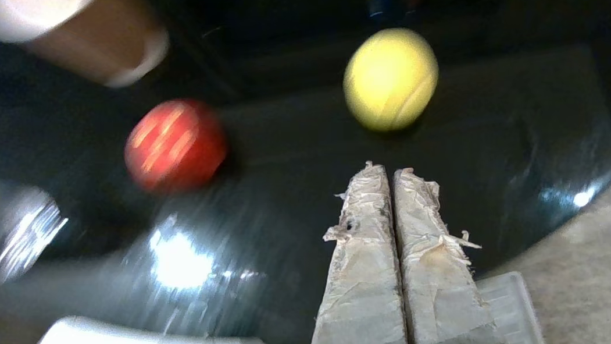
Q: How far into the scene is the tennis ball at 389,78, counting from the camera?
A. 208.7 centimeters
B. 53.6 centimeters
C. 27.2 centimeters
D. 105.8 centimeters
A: C
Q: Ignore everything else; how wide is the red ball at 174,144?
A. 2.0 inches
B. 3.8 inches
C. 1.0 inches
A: B
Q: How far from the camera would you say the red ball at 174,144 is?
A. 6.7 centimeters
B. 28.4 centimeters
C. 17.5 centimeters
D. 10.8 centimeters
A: B
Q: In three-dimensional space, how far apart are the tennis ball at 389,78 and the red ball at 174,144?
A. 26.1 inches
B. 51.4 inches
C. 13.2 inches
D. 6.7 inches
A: D
